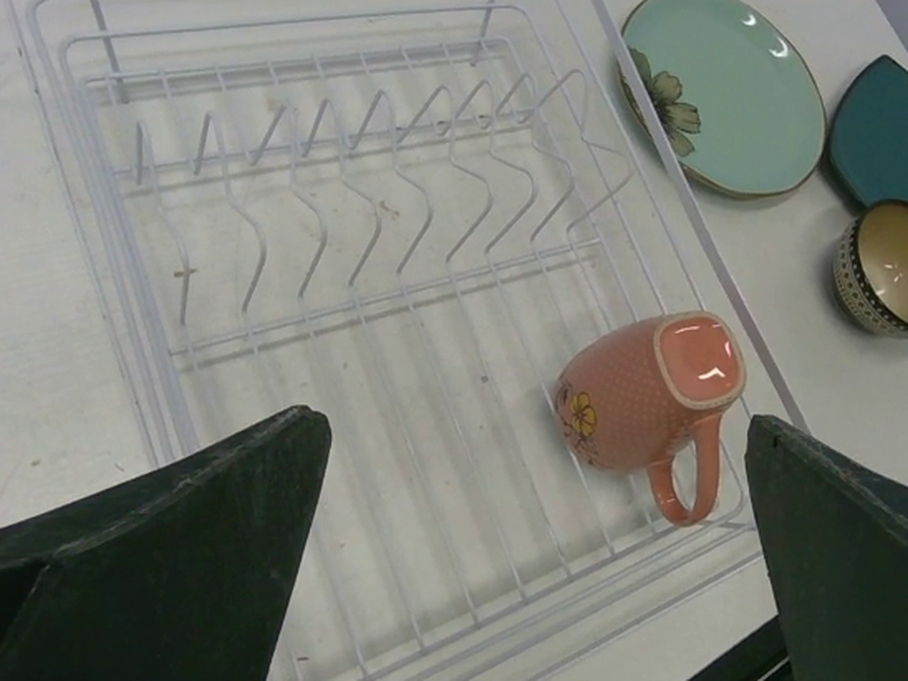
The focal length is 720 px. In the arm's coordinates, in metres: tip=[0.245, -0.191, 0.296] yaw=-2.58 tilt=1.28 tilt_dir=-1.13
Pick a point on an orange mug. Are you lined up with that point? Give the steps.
Orange mug: pixel (652, 385)
Going straight down, the gripper lands at: (360, 550)
Error right in the picture ≈ 0.117 m
Error up in the picture ≈ 0.073 m
Picture right, in the arm's axes = (cos(yaw), sin(yaw)) = (cos(-2.58), sin(-2.58)) = (-0.846, -0.533)
Picture up, in the arm's axes = (-sin(yaw), cos(yaw)) = (0.533, -0.846)
Move = error right × picture right + error up × picture up = 0.117 × (-0.846, -0.533) + 0.073 × (0.533, -0.846) = (-0.060, -0.124) m
Goal = tip + move = (0.245, -0.191) + (-0.060, -0.124) = (0.185, -0.315) m
Distance to move = √((-0.060)² + (-0.124)²) = 0.138 m
Lined up (within 0.02 m)? 0.138 ≥ 0.02, so no
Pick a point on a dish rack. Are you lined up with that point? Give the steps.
Dish rack: pixel (378, 221)
Going straight down, the gripper lands at: (360, 550)
Error right in the picture ≈ -0.011 m (as if seen from straight overhead; perspective puts the point's pixel right of the landing spot)
Error up in the picture ≈ 0.206 m
Picture right, in the arm's axes = (cos(yaw), sin(yaw)) = (cos(-2.58), sin(-2.58)) = (-0.846, -0.533)
Picture up, in the arm's axes = (-sin(yaw), cos(yaw)) = (0.533, -0.846)
Move = error right × picture right + error up × picture up = -0.011 × (-0.846, -0.533) + 0.206 × (0.533, -0.846) = (0.119, -0.168) m
Goal = tip + move = (0.245, -0.191) + (0.119, -0.168) = (0.364, -0.359) m
Distance to move = √(0.119² + (-0.168)²) = 0.206 m
Lined up (within 0.02 m)? 0.206 ≥ 0.02, so no
